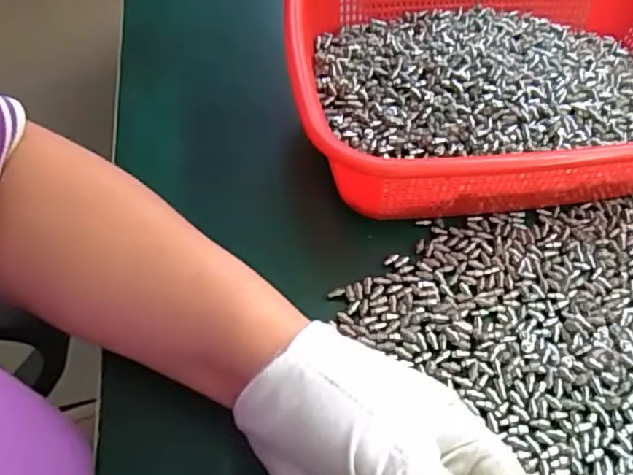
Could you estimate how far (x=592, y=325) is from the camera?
1.010 feet

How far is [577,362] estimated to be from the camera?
11.59 inches

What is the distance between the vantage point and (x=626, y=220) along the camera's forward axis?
1.139ft

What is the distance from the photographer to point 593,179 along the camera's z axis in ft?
1.07

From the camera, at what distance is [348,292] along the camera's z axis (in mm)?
328

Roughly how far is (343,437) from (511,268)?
16.6 cm

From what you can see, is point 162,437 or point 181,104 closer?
point 162,437

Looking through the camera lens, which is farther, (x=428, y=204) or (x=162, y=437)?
(x=428, y=204)

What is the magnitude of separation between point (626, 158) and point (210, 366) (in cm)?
23.3

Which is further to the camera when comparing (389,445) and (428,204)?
(428,204)

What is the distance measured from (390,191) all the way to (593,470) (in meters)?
0.17

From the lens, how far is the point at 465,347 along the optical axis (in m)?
0.31

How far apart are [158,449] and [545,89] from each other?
308 mm

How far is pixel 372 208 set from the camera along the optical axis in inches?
13.41

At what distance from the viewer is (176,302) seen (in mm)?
270

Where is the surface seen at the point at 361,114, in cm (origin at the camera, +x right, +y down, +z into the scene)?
(3.0, -7.9, 36.9)

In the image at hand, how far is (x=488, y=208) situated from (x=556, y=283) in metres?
0.06

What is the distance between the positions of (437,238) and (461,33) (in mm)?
159

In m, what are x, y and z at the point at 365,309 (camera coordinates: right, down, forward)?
(0.028, 0.038, 0.323)

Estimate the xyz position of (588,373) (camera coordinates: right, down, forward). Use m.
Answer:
(0.141, 0.070, 0.291)

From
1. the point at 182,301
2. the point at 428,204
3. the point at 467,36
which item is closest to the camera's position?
the point at 182,301

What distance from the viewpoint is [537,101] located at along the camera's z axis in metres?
0.36

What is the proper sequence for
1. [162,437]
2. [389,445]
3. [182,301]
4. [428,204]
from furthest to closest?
[428,204]
[162,437]
[182,301]
[389,445]
